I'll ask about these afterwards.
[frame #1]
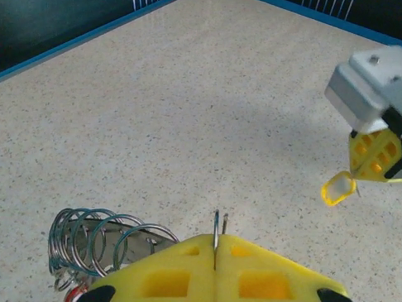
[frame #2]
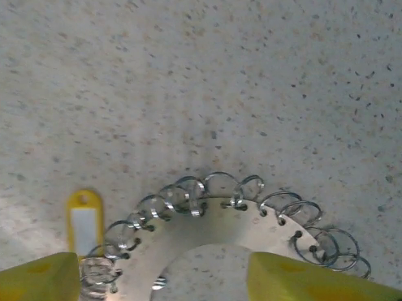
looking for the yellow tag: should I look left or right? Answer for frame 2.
left
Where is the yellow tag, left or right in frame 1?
right
